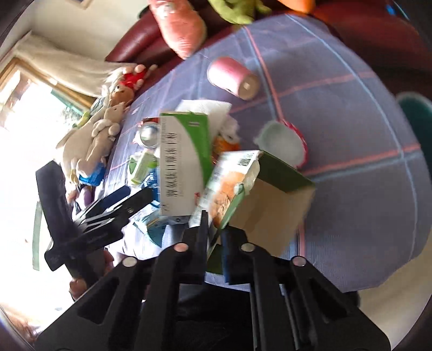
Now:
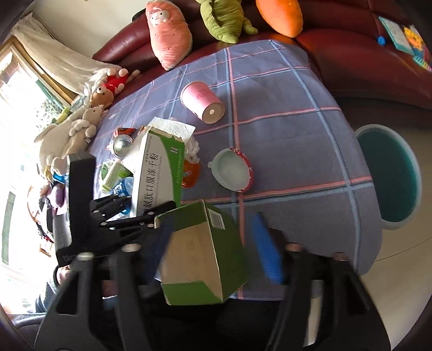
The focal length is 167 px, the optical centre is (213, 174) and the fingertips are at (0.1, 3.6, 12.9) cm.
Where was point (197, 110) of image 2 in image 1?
[230, 86]
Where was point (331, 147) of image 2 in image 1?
[379, 115]
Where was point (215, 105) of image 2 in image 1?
[249, 79]
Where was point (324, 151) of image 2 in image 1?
[373, 120]
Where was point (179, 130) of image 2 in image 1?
[213, 108]
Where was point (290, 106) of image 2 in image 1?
[328, 73]
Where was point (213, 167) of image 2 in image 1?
[260, 144]
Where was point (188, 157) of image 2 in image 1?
[226, 137]
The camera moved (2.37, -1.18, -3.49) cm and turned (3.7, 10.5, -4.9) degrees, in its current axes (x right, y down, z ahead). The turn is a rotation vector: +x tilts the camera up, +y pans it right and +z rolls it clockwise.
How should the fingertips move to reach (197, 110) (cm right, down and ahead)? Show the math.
Match in image 1: (230, 86)
Lens distortion: too large to triangulate
Depth ~ 30.5 cm
Right of the camera ~ -3.2 cm
Down from the camera ~ -12.3 cm
From the fingertips = (right, down, depth) - fingertips = (-3.2, -12.3, 30.5) - (0.1, 3.6, 12.9) = (-3.3, -15.9, 17.6) cm
Is that point where the fingertips would close? no
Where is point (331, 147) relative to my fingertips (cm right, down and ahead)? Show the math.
Match in image 1: (379, 115)
Lens distortion: too large to triangulate
Depth ~ 20.8 cm
Right of the camera ~ 18.3 cm
Down from the camera ~ -4.2 cm
From the fingertips = (right, down, depth) - fingertips = (18.3, -4.2, 20.8) - (0.1, 3.6, 12.9) = (18.2, -7.8, 7.9) cm
Is that point where the fingertips would close? no
